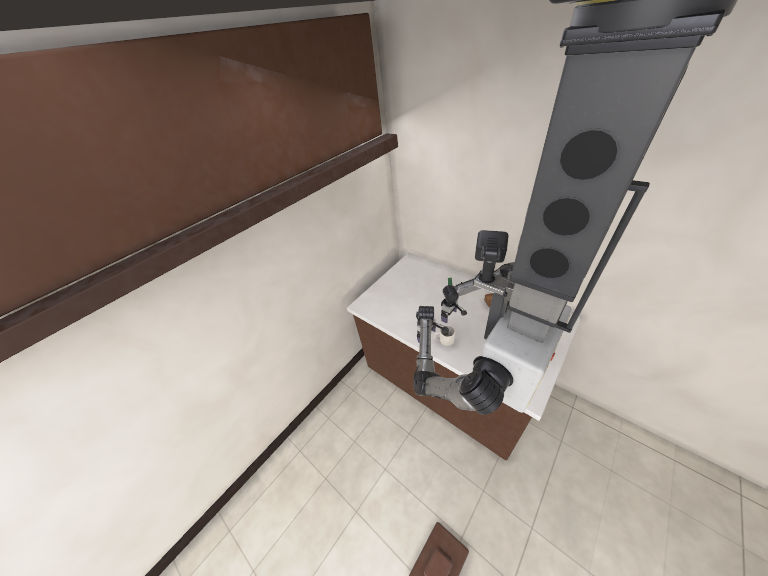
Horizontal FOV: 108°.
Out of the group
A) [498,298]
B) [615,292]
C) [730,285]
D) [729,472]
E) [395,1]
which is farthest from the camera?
[729,472]

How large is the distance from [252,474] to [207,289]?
1554mm

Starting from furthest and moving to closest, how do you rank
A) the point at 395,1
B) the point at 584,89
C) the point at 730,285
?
the point at 395,1
the point at 730,285
the point at 584,89

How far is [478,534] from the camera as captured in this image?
1.693 metres

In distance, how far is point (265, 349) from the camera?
175.8cm

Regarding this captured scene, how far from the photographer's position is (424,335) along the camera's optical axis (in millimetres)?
1294

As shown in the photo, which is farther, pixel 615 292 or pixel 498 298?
pixel 615 292

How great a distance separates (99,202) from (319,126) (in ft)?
2.794

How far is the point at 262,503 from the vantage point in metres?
1.937

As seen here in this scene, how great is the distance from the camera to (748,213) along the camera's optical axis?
3.549 ft

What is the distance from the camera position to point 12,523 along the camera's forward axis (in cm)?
108.8

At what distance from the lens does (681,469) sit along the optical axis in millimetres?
1805

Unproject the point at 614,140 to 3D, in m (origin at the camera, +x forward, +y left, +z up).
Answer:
(0.456, -0.375, 0.240)

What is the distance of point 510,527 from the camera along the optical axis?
66.91 inches

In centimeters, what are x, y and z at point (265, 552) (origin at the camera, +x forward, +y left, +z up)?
(174.8, 73.9, -164.9)

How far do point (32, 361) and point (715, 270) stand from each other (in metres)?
2.717

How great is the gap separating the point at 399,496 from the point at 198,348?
5.167 feet

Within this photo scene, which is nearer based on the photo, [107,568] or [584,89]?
[584,89]

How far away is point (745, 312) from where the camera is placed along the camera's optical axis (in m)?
1.263

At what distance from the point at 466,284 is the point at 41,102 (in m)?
1.571

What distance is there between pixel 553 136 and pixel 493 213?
131.6 centimetres

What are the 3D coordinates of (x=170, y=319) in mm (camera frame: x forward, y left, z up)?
(1263, 962, -142)

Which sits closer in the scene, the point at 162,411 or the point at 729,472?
the point at 162,411
